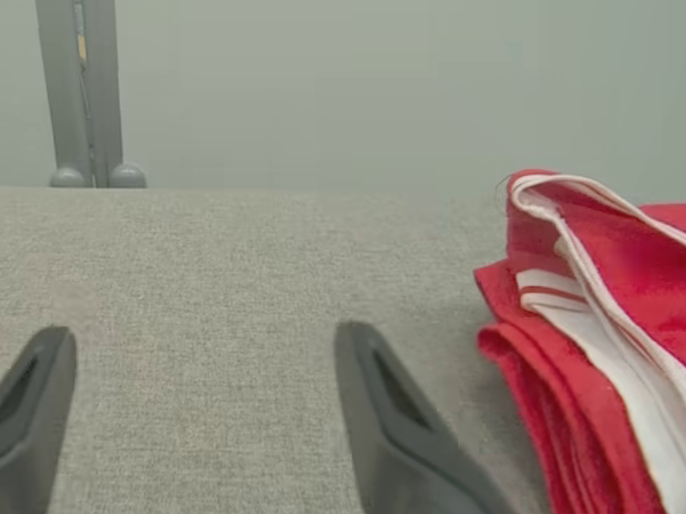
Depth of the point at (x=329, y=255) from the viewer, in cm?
Approximately 35.3 cm.
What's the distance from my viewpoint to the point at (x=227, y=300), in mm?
It's 300 mm away.
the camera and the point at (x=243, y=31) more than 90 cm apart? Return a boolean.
False
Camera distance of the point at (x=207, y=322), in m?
Its depth is about 0.283 m.
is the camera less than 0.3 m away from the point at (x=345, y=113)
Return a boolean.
False
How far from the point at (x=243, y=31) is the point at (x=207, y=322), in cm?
Just about 45.3 cm.
